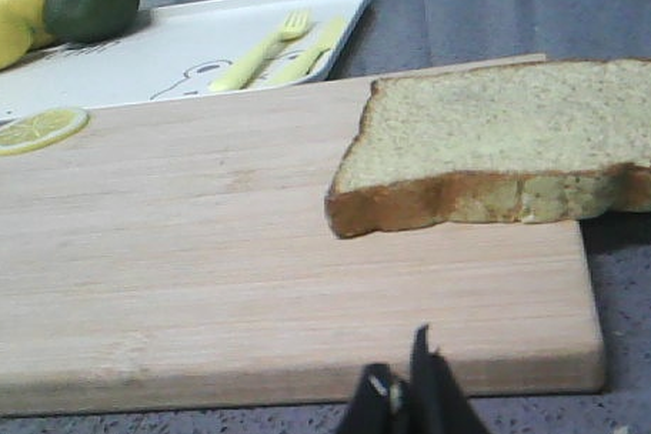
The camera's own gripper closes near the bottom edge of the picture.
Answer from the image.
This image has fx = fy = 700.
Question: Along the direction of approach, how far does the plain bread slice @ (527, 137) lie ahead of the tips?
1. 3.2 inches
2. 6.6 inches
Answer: 2. 6.6 inches

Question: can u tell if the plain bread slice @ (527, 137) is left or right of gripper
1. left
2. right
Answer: 2. right

